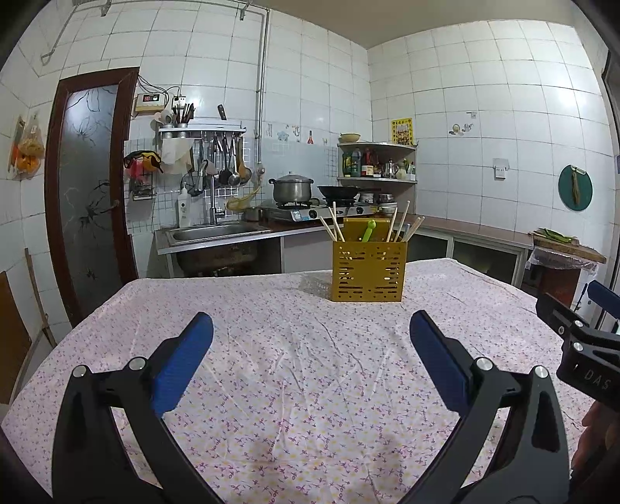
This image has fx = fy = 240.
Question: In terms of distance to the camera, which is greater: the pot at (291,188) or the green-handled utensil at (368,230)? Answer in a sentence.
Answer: The pot is deeper.

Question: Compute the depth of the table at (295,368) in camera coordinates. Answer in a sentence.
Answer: I'd estimate 29.2 cm.

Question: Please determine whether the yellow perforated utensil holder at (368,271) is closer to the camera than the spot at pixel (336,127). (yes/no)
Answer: Yes.

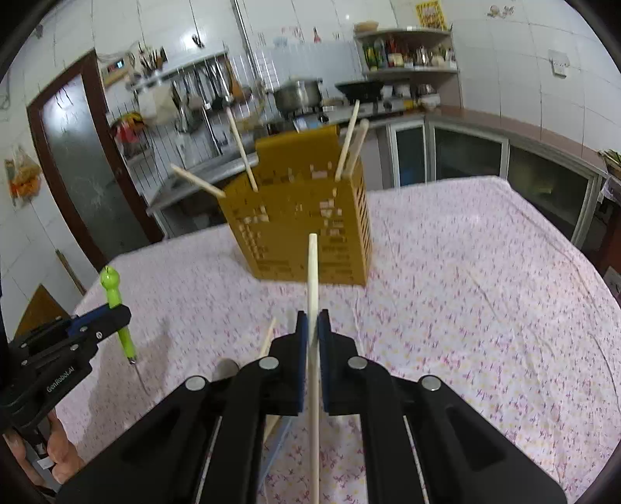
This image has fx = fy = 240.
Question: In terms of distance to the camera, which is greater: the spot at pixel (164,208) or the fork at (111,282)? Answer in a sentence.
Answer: The spot at pixel (164,208) is deeper.

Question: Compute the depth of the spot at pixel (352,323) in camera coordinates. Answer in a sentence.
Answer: I'd estimate 22.8 cm.

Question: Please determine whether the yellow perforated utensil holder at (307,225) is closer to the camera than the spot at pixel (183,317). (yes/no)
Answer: Yes.

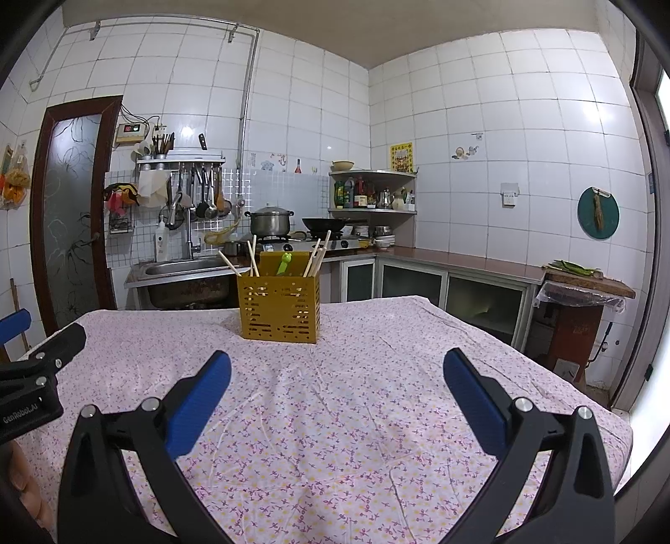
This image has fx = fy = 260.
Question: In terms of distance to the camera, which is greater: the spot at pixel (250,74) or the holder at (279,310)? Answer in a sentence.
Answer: The spot at pixel (250,74) is deeper.

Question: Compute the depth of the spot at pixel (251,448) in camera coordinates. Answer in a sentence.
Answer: I'd estimate 21.9 cm.

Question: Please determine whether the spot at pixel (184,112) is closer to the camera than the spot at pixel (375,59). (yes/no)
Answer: Yes.

